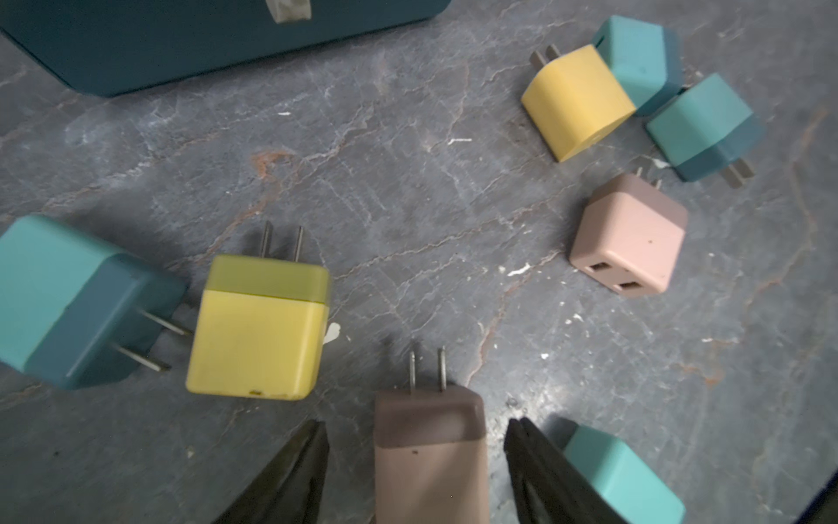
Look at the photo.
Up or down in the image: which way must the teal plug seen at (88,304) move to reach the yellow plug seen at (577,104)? up
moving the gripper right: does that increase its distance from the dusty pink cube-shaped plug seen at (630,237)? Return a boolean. false
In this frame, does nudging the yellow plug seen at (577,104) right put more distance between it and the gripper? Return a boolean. true
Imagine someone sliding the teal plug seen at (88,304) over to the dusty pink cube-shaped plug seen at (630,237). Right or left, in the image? right
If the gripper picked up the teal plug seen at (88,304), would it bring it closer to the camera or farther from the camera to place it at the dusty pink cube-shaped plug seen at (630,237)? farther
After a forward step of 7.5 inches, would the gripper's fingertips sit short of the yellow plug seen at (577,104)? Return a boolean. false
